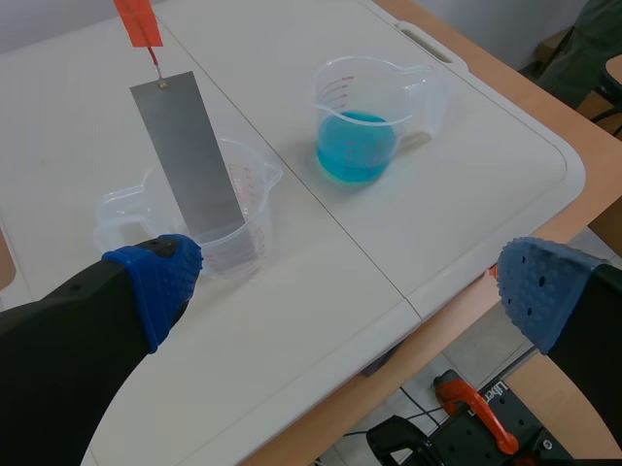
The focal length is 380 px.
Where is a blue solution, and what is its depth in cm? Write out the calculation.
Location: (355, 152)
Edge pixels: (318, 144), (391, 157)
Apparent size = √((391 − 318)² + (157 − 144)²) = 74 px
Real size ≈ 7.0 cm
Depth = focal length × real size ÷ apparent size = 380 × 7.0 ÷ 74 = 35.9 cm
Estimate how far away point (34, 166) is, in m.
0.38
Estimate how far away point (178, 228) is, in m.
0.30
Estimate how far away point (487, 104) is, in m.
0.45
